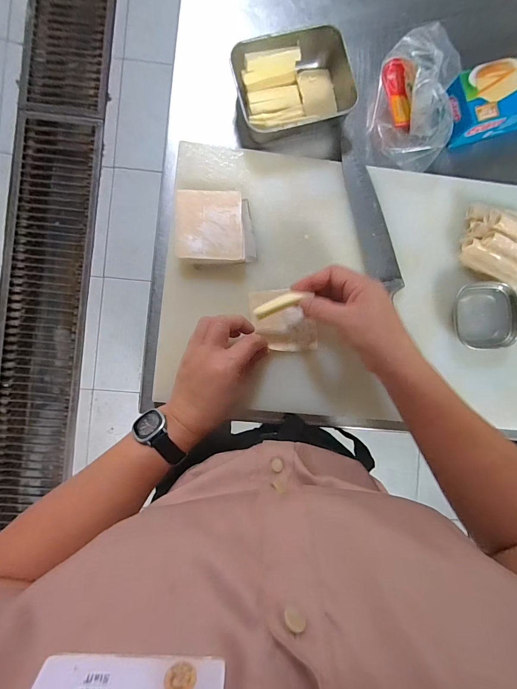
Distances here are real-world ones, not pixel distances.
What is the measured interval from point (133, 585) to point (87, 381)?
1247mm

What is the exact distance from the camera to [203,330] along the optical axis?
0.36 m

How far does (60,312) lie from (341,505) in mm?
1538

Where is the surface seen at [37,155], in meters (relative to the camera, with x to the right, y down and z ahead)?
(-0.855, -0.730, 1.341)

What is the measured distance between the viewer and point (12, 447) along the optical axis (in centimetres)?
137.0

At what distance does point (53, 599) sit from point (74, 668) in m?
0.04

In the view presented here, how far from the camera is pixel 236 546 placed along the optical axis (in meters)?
0.20

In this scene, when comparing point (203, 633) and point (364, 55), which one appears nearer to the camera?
point (203, 633)

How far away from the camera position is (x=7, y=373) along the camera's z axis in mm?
1298

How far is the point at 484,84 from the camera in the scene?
0.41 meters

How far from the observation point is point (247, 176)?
0.41m

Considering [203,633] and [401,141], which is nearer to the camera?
[203,633]

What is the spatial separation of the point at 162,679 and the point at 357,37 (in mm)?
641

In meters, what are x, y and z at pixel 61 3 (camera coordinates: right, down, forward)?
(-0.786, -1.363, 1.384)

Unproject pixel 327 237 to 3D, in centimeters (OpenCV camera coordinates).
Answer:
(8.4, -12.9, 41.9)

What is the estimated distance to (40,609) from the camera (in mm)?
168

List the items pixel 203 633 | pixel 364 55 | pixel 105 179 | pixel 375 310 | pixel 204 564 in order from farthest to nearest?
pixel 105 179, pixel 364 55, pixel 375 310, pixel 204 564, pixel 203 633

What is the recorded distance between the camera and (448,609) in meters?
0.15

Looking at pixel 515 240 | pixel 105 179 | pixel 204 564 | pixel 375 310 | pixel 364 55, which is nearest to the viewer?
pixel 204 564

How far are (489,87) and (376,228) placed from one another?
0.20m

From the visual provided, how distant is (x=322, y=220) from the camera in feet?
1.38

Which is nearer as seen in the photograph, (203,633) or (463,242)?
(203,633)

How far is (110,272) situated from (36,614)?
1277mm
